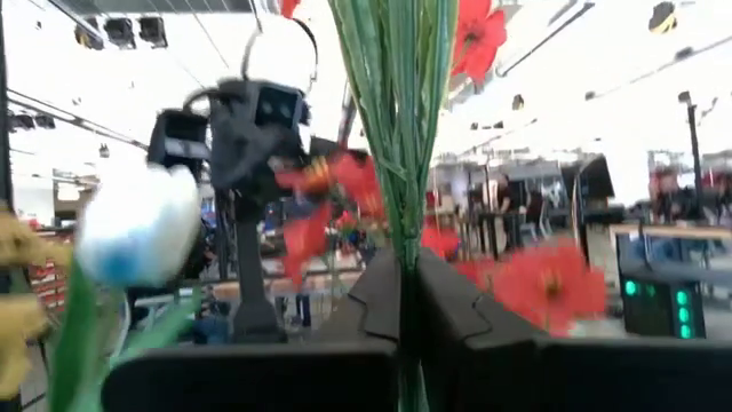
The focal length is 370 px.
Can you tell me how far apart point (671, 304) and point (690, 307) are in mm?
102

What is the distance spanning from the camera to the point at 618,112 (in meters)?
4.001

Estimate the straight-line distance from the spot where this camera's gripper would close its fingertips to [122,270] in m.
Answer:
0.103

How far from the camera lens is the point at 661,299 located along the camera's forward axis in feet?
8.664

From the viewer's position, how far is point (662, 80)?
3729mm

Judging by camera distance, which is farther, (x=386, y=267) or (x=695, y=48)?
(x=695, y=48)

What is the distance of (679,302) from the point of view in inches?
100.44

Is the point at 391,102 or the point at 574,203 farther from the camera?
the point at 574,203

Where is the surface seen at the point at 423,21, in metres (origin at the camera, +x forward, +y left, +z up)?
(0.092, -0.015, 0.045)

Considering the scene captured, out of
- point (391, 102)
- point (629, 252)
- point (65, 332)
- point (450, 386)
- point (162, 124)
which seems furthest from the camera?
point (629, 252)

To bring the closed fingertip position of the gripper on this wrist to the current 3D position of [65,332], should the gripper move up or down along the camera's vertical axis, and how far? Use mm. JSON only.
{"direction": "down", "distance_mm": 30}

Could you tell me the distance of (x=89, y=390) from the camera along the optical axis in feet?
0.441

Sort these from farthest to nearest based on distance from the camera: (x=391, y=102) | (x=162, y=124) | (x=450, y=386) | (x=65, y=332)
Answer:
(x=162, y=124)
(x=65, y=332)
(x=391, y=102)
(x=450, y=386)

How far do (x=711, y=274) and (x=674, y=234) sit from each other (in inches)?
13.08

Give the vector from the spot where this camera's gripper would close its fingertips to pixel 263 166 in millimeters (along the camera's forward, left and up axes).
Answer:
(182, 90, 47)

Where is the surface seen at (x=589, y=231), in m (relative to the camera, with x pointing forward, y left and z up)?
(3.581, -2.183, -0.275)

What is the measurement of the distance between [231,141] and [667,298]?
3.303 metres

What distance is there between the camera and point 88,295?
14.0 cm

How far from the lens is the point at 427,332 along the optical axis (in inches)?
3.27

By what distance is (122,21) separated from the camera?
3223 millimetres

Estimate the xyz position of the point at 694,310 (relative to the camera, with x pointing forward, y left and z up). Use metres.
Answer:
(2.530, -2.271, -0.739)

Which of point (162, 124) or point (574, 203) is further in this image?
point (574, 203)

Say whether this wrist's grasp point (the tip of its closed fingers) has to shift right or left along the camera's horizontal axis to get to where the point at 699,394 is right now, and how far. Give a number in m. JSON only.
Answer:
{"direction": "right", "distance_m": 0.021}

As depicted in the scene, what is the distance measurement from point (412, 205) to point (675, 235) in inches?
135.17

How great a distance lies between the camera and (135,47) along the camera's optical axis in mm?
3468
